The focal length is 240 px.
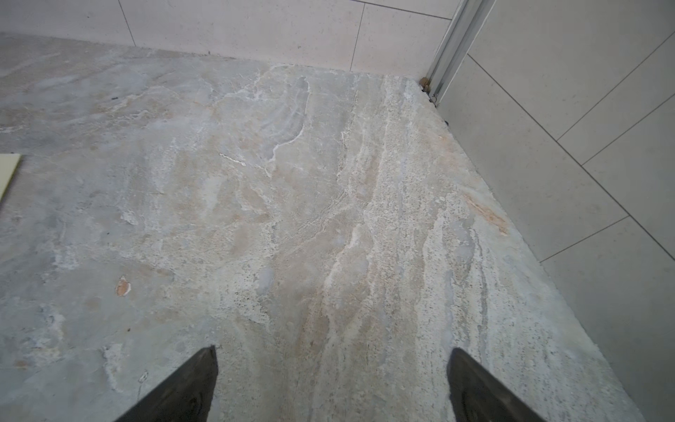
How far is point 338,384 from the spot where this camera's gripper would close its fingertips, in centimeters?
6.4

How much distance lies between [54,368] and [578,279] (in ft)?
1.411

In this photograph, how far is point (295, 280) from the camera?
174 millimetres

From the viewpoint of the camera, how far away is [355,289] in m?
0.179

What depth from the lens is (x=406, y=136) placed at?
301 millimetres

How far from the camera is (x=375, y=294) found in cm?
17.9

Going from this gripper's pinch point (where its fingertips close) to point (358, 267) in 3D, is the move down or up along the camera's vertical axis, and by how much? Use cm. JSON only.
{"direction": "up", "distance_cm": 2.1}

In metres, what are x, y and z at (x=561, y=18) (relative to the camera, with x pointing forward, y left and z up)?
(0.259, -0.257, 0.214)

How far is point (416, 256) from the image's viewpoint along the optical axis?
0.671 ft

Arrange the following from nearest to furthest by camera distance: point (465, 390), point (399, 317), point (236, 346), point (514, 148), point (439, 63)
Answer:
point (465, 390) → point (236, 346) → point (399, 317) → point (514, 148) → point (439, 63)

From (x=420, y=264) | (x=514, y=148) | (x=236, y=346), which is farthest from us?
(x=514, y=148)

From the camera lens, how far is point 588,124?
0.241 meters

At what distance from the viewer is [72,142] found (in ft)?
0.674

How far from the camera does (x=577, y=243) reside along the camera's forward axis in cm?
25.0

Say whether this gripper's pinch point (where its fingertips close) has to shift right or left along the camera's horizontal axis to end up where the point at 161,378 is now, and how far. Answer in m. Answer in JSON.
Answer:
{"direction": "left", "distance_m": 0.089}

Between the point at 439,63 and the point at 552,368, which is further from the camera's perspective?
the point at 439,63

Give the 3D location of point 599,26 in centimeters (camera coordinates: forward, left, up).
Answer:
(23.2, -26.7, 18.4)

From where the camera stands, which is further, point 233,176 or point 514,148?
point 514,148

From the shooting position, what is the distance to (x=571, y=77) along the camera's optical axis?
253 millimetres

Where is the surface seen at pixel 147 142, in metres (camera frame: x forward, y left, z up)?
(0.220, 0.165, 0.074)

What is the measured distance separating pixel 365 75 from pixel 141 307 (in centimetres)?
39.4

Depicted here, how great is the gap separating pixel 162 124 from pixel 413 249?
267mm

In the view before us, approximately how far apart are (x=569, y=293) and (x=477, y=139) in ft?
0.728

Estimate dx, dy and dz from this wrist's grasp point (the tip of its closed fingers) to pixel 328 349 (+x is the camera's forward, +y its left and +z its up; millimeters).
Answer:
(59, -3, -23)

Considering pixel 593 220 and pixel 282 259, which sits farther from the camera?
pixel 593 220

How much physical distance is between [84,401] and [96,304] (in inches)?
1.93

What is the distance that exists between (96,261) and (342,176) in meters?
0.200
